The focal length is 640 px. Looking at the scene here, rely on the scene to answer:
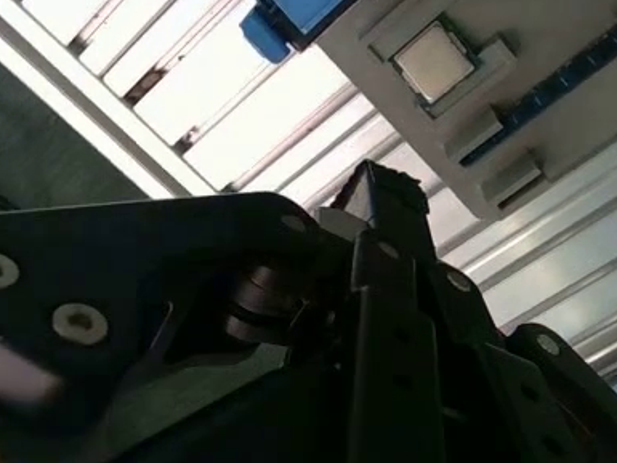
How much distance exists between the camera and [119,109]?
383 mm

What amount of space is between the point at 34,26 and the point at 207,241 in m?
0.319

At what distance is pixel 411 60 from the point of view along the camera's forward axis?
33.8 centimetres

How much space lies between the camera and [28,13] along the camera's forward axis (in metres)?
0.361

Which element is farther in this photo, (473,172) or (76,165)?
(76,165)

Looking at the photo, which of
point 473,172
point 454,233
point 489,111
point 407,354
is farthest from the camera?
point 454,233

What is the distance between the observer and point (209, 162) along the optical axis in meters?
0.396

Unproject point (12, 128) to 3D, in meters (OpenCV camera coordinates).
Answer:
(-0.598, -0.207, 1.311)

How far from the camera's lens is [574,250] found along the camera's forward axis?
1.320 ft

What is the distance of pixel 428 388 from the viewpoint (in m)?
0.085

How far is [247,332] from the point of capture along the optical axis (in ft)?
0.366

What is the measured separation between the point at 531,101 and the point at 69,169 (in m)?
1.183

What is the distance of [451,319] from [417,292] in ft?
0.034

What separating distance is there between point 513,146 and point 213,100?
17.5cm

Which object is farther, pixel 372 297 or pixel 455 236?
pixel 455 236

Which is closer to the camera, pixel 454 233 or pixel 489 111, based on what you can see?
pixel 489 111

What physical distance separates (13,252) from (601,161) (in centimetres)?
36.1

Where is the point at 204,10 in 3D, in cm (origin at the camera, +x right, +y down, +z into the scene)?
(-5.6, -12.0, 35.1)

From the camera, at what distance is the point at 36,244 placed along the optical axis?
0.276 feet

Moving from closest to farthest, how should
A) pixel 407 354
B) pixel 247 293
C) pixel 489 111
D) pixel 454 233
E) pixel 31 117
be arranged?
pixel 407 354
pixel 247 293
pixel 489 111
pixel 454 233
pixel 31 117

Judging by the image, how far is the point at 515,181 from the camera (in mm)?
352

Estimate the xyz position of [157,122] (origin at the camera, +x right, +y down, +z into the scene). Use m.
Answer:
(-0.090, -0.065, 0.386)

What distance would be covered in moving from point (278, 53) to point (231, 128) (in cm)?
19.3
